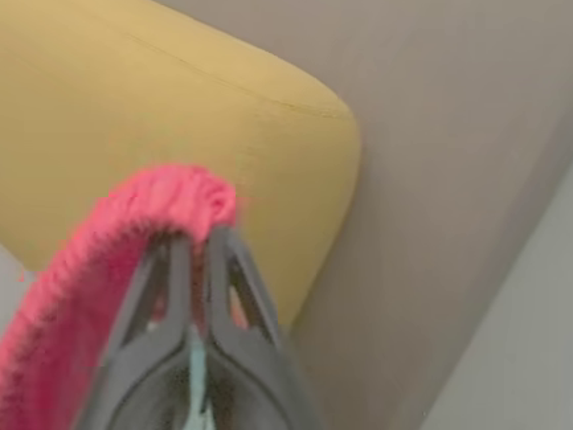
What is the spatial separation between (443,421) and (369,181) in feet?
1.499

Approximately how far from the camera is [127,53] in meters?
0.766

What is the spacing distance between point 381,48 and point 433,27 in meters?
0.073

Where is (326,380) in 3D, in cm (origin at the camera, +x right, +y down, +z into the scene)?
(5.4, 24.0, 96.8)

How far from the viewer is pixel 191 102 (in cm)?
71.3

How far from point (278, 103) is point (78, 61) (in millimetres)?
269

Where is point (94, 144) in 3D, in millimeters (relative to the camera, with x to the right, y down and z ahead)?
(-235, -86, 767)

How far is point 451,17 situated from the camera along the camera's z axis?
2.795 ft

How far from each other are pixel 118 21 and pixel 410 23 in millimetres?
384

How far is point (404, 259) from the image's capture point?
90.1 centimetres

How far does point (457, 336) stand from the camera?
97.4cm

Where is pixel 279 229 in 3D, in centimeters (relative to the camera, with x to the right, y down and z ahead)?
(-1.0, 1.7, 79.2)

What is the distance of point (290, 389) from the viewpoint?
0.246 ft

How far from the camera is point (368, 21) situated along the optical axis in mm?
909

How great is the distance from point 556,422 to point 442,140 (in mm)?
480

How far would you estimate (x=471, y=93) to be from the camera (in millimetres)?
845

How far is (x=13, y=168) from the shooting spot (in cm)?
84.5

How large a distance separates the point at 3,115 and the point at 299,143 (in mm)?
426
